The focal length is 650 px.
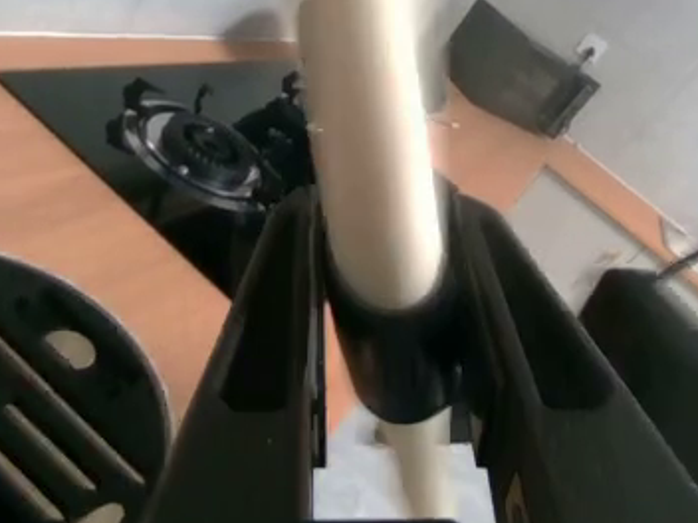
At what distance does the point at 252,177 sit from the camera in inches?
26.55

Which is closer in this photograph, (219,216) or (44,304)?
(44,304)

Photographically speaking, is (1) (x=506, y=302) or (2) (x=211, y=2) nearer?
(1) (x=506, y=302)

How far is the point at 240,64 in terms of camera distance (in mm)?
869

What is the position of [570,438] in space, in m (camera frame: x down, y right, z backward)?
(0.019, 0.024, -0.071)

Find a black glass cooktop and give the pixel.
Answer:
[181,141]

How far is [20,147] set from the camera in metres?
0.517

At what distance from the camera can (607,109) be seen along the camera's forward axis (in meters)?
1.708

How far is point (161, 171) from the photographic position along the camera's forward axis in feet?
1.962

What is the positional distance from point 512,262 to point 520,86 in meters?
1.576

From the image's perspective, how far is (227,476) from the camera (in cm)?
6.7

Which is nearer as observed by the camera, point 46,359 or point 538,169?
point 46,359

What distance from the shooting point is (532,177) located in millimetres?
1347

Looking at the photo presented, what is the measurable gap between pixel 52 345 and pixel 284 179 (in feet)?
1.645

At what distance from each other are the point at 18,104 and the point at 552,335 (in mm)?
580

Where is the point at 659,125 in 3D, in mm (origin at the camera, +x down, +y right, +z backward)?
(-349, 796, -1670)

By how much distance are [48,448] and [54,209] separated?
330 millimetres

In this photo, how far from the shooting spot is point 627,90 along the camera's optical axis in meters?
1.679
